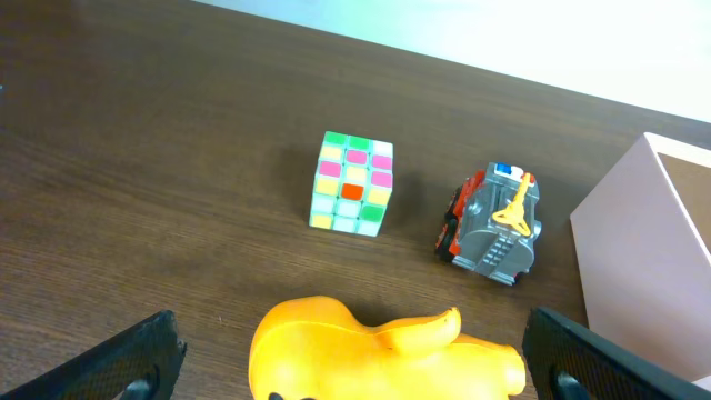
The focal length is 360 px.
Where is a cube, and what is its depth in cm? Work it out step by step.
Position in the image: (353, 168)
Opposite edges: (344, 231), (362, 137)
Size in the image = √((362 - 344)² + (231 - 137)²) = 96 px
Physical size ≈ 7.6 cm
Depth = focal length · physical size / size in the image = 360 · 7.6 / 96 = 28.5 cm
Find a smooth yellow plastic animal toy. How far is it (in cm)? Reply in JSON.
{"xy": [322, 357], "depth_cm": 15.8}
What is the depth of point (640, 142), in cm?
27.8
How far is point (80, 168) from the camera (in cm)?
29.3
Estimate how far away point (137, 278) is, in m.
0.24
